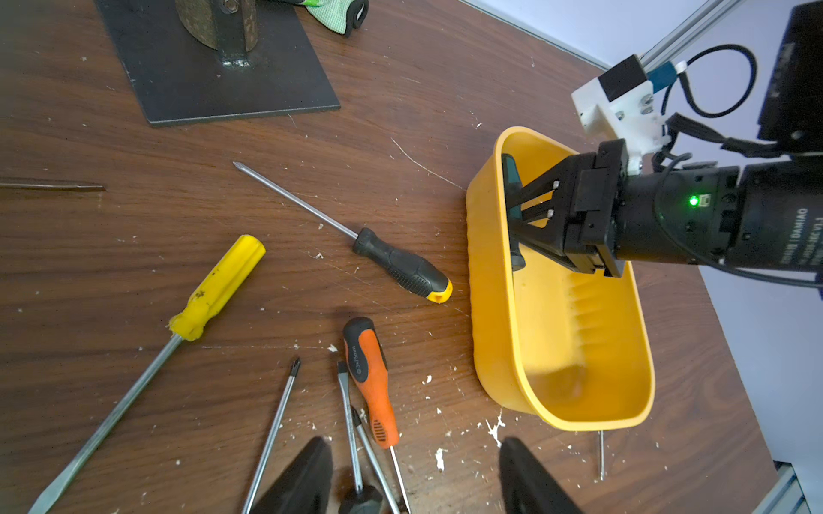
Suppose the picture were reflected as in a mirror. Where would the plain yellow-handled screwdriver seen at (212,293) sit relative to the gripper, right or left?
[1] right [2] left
1
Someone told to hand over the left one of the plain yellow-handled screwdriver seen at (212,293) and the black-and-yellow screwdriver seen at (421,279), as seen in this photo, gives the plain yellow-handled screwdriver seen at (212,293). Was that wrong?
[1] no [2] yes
1
